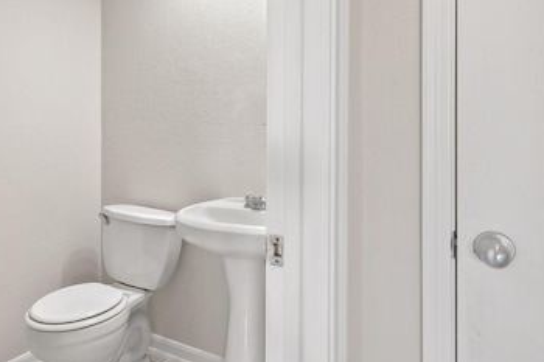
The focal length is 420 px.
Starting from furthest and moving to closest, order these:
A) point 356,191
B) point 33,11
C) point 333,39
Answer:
point 33,11, point 356,191, point 333,39

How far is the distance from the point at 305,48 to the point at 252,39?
1072mm

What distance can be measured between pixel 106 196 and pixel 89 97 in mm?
549

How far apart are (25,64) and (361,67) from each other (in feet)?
5.29

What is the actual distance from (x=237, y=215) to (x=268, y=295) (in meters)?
0.87

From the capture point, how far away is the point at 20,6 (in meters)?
1.70

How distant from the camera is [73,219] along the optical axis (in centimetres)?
209

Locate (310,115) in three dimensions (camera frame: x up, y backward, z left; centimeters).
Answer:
(12, -78, -7)

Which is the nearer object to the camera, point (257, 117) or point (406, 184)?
point (406, 184)

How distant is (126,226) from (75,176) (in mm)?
446

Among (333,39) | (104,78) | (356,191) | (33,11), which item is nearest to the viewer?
(333,39)

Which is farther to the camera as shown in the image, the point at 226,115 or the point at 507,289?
the point at 226,115

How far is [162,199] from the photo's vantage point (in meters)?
2.03

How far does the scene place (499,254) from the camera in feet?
2.85

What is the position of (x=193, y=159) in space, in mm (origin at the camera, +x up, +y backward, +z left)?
(109, -1939, 376)

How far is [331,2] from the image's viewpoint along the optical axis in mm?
735

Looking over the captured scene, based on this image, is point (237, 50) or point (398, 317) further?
point (237, 50)

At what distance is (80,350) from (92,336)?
57 millimetres

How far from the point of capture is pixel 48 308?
1588mm

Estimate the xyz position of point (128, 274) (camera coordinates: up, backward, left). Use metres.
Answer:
(-0.42, -1.93, 0.67)

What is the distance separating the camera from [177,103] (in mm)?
1949

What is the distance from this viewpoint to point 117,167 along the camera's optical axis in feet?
7.10

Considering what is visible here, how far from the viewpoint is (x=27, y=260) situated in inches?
73.5
